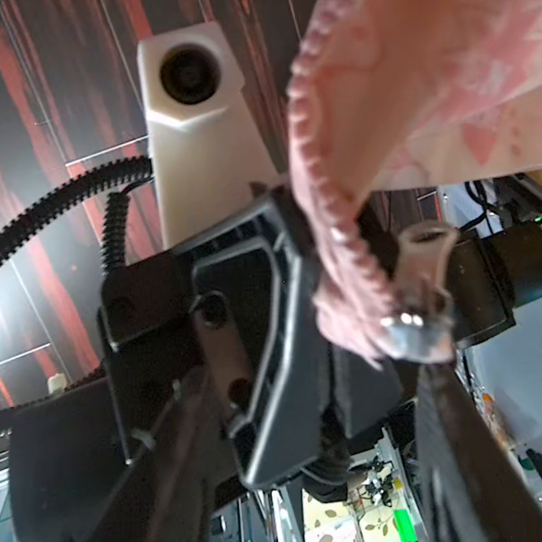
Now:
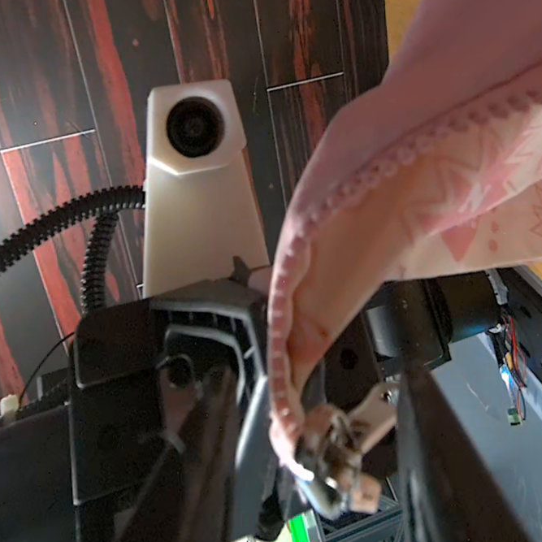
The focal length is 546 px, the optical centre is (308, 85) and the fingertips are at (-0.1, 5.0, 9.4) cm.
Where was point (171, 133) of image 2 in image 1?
[166, 83]
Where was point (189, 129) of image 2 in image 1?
[185, 77]
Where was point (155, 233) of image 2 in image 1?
[166, 187]
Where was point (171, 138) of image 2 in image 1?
[166, 88]
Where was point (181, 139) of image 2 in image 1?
[177, 88]
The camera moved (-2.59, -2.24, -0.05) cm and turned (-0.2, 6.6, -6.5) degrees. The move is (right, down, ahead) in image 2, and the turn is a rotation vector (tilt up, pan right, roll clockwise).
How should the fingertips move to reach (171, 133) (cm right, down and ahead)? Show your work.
Same point in image 1: (166, 83)
Lens distortion: small
Corrected for the turn = (166, 83) rotated by (0.2, -6.6, 6.5) degrees = (98, 61)
Parallax in x = 98 − 171 = -73 px
Pixels from centre = 98 − 308 = -210 px
Depth = (focal length × move right − pixels from centre × move ahead) / parallax = (546 × (-2.59) − (-210) × (-0.05)) / (-73) = (-1414.14 − 10.5) / (-73) = -1424.64 / (-73) = 19.5 cm
Right of the camera = (x − centre x) × depth / focal length = (171 − 308) × 19.5 / 546 = -4.9 cm
Down from the camera = (y − centre y) × depth / focal length = (133 − 85) × 19.5 / 546 = 1.7 cm
From the fingertips = (right, down, depth) − fingertips = (-4.9, 1.7, 19.5) − (-0.1, 5.0, 9.4) = (-4.8, -3.3, 10.1) cm
Is that point where the fingertips would close? no
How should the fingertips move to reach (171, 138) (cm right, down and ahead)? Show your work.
Same point in image 1: (166, 88)
Lens distortion: small
Corrected for the turn = (166, 88) rotated by (0.2, -6.6, 6.5) degrees = (97, 66)
Parallax in x = 97 − 171 = -74 px
Pixels from centre = 97 − 308 = -211 px
Depth = (focal length × move right − pixels from centre × move ahead) / parallax = (546 × (-2.59) − (-211) × (-0.05)) / (-74) = (-1414.14 − 10.55) / (-74) = -1424.69 / (-74) = 19.3 cm
Right of the camera ≈ -4.8 cm
Down from the camera ≈ 1.7 cm
From the fingertips = (right, down, depth) − fingertips = (-4.8, 1.7, 19.3) − (-0.1, 5.0, 9.4) = (-4.7, -3.3, 9.9) cm
Is that point where the fingertips would close? no
